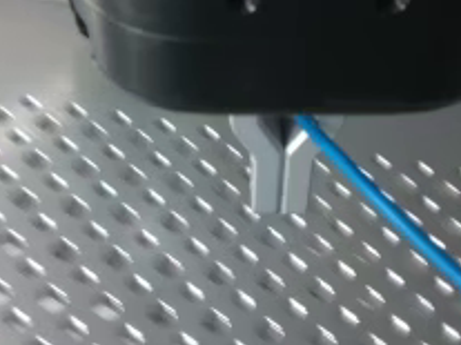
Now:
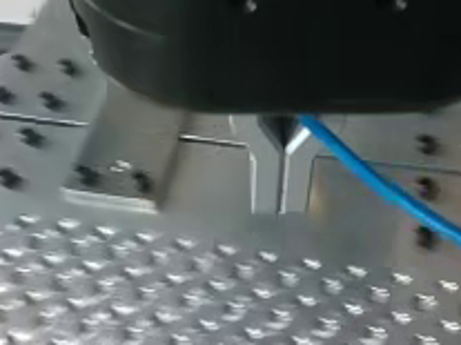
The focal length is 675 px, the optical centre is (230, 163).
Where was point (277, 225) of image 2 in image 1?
out of view
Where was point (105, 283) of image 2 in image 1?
out of view
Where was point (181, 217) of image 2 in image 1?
out of view
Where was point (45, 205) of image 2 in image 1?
out of view
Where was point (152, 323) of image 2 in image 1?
out of view
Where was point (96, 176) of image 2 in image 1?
out of view
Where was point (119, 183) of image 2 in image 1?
out of view
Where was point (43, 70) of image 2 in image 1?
out of view
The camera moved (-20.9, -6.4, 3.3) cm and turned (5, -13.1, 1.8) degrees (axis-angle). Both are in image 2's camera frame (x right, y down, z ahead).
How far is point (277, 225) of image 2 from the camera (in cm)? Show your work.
In image 1: out of view, so can't triangulate
Depth ≈ 32.5 cm
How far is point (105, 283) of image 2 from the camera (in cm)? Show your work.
In image 1: out of view, so can't triangulate
Depth ≈ 30.8 cm
